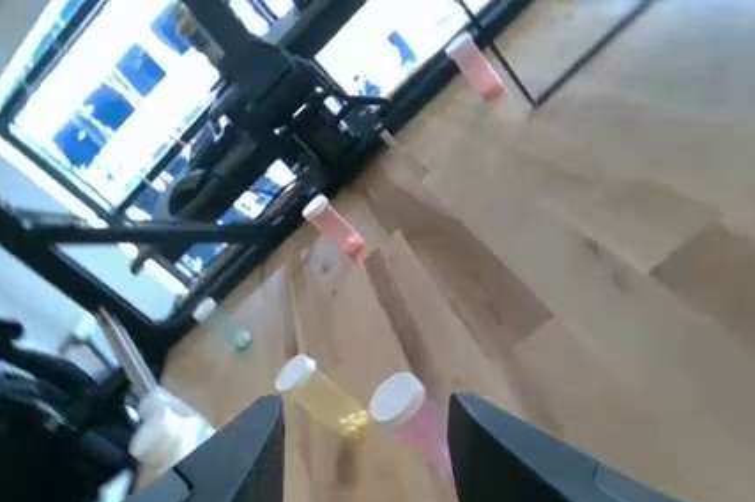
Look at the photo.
1. Is `depth(the small yellowish vial at pixel (303, 382)) - depth(the pink bottle at pixel (319, 212))` negative or positive?
negative
2. Consider two claims. First: the small yellowish vial at pixel (303, 382) is farther from the lens than the pink bottle at pixel (319, 212). Second: the pink bottle at pixel (319, 212) is farther from the lens than the small yellowish vial at pixel (303, 382). Which one is wrong, the first claim or the second claim?
the first claim
3. If each object's y is its pixel distance from the top edge of the image, which is farther from zero, the pink bottle at pixel (319, 212) or the small yellowish vial at pixel (303, 382)?
the small yellowish vial
